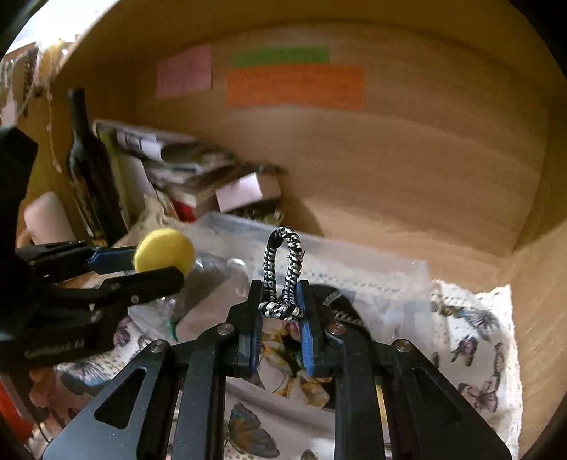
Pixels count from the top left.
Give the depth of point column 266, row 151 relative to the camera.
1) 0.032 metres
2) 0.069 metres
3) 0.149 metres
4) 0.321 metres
4)
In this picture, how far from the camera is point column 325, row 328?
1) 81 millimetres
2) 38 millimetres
1)
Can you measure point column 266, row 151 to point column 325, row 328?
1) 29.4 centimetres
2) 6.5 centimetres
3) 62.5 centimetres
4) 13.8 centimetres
1)
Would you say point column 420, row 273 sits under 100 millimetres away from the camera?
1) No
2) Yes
1)
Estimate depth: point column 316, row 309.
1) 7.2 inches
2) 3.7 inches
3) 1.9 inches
2)
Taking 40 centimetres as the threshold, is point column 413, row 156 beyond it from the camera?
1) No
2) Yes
1)
